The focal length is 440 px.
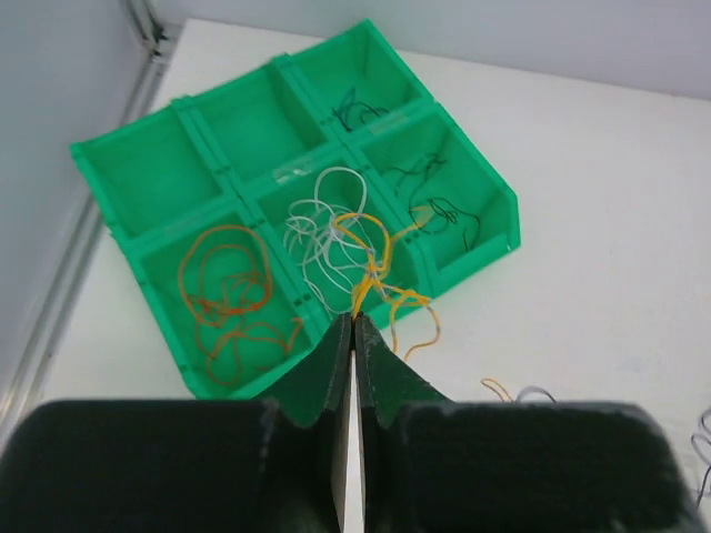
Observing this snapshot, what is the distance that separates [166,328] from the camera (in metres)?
0.380

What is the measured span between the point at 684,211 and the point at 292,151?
49.8cm

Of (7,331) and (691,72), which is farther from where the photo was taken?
(691,72)

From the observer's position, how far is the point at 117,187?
496mm

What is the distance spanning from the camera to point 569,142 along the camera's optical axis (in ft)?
1.868

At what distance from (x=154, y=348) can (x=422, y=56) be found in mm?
512

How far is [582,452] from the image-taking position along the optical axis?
0.030m

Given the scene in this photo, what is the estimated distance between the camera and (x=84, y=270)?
49.8cm

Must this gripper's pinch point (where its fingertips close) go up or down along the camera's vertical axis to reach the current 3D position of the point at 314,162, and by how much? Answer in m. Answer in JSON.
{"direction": "up", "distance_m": 0.130}

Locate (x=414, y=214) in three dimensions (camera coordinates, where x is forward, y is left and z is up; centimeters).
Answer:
(51.3, -6.7, 6.9)

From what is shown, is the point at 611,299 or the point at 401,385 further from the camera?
the point at 611,299

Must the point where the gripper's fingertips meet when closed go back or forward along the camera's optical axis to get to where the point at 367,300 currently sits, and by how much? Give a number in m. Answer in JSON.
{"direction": "forward", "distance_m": 0.312}

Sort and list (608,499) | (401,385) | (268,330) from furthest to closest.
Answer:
(268,330) → (401,385) → (608,499)

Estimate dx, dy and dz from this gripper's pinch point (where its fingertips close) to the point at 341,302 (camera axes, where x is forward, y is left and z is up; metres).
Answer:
(0.322, 0.016, -0.014)

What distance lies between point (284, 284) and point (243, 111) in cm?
27.0

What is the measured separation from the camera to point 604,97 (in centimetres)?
60.0

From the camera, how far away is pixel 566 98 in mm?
595

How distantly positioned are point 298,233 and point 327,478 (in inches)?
17.29

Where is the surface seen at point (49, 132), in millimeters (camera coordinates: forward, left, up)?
(480, 344, 157)

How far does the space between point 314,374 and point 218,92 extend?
513mm

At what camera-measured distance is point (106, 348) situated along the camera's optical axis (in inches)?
17.67

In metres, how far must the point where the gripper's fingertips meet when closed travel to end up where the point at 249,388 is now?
0.285

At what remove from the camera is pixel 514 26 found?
549 mm

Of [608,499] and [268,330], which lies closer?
[608,499]

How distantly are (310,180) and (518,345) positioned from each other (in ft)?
0.931

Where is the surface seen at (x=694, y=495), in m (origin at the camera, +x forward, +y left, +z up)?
(0.428, -0.334, -0.221)

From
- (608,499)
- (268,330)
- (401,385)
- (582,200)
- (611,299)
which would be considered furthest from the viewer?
(582,200)
